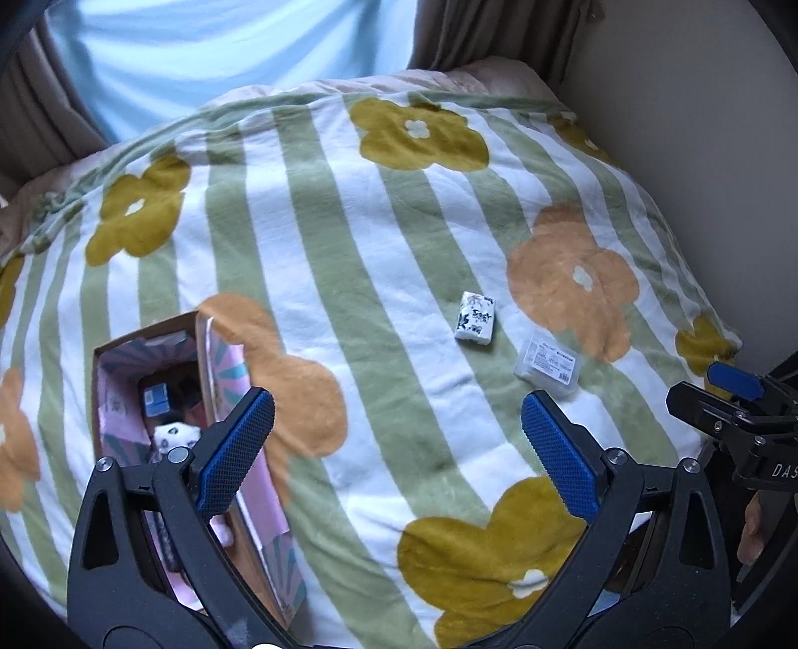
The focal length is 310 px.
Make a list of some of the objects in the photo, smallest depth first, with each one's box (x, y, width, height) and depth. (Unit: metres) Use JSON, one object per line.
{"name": "white spotted plush toy", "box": [154, 422, 80, 126], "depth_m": 0.249}
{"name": "small blue box", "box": [143, 383, 28, 35], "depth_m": 0.264}
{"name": "clear plastic case", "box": [514, 330, 69, 68], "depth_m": 0.354}
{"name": "white patterned small box", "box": [454, 292, 41, 53], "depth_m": 0.385}
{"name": "striped floral blanket", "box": [0, 91, 740, 558], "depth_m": 0.420}

